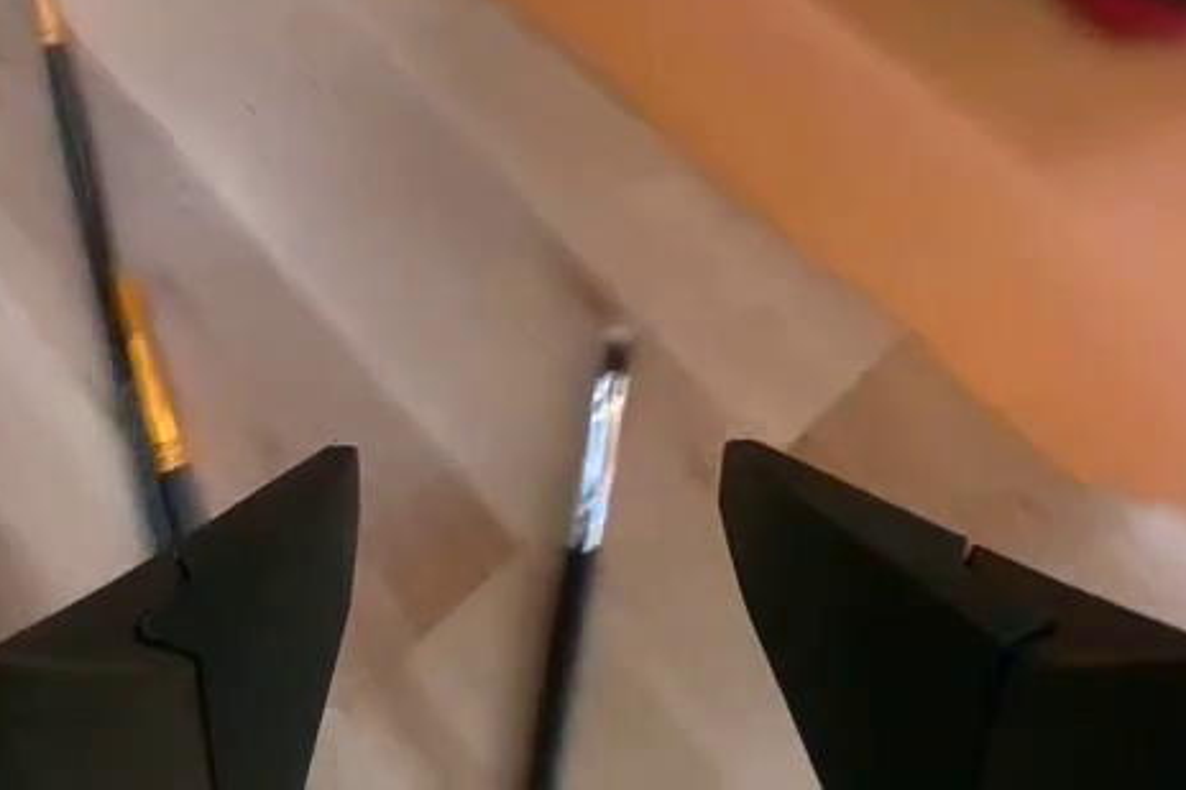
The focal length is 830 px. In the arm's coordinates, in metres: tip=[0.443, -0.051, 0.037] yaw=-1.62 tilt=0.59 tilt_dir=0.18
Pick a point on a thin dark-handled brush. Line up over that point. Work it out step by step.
Thin dark-handled brush: at (609, 389)
Spot straight below the gripper: (570, 481)
Gap right in the picture ~ 0.008 m
Gap up in the picture ~ 0.017 m
Picture right, in the arm's axes = (cos(yaw), sin(yaw)) = (cos(-1.62), sin(-1.62)) = (-0.049, -0.999)
Picture up, in the arm's axes = (-sin(yaw), cos(yaw)) = (0.999, -0.049)
Move = gap right * picture right + gap up * picture up = 0.008 * (-0.049, -0.999) + 0.017 * (0.999, -0.049) = (0.017, -0.009) m
Target = tip + move = (0.443, -0.051) + (0.017, -0.009) = (0.460, -0.060) m
Distance to move = sqrt(0.017**2 + (-0.009)**2) = 0.019 m
Lined up to begin with (within 0.02 m)? 0.019 < 0.02, so yes
